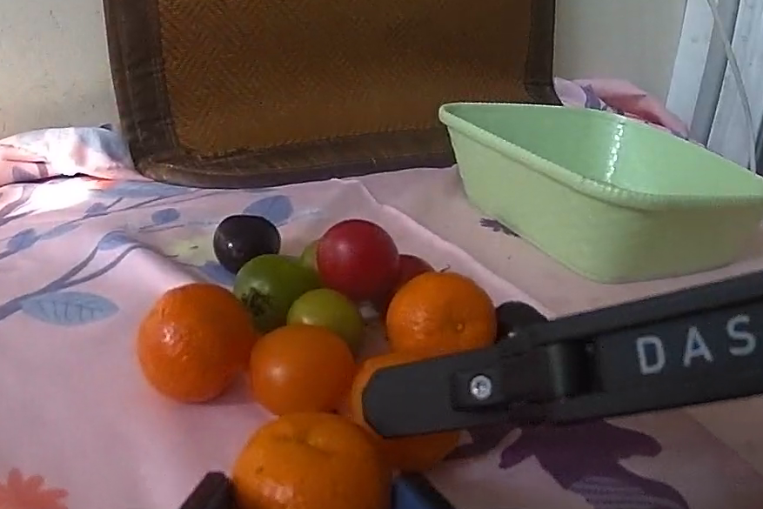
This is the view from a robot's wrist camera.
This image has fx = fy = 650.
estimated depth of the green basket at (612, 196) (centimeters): 26
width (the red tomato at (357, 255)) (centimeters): 3
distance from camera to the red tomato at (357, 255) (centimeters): 23
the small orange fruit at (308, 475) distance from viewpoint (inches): 5
